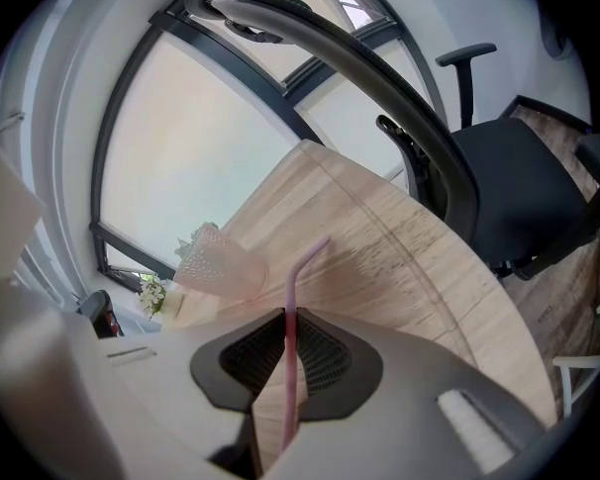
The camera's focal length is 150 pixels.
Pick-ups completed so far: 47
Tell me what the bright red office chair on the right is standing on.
The chair is black, not red; it's on a wood-look floor.
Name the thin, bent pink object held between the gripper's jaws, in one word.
Straw
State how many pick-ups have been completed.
47 pick-ups
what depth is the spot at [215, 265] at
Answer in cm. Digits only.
14.7
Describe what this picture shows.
A wrist-camera view shows a gripper around a bent pink tube above a light wooden table, with a pale patterned pot, small white flowers, black office chairs and window panels around it.
